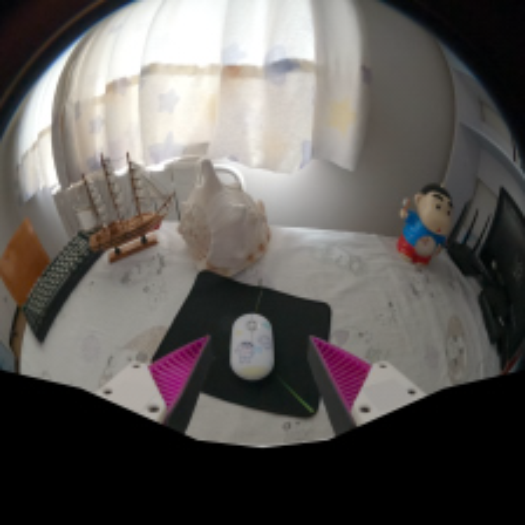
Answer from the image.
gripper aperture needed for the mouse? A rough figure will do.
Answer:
6 centimetres
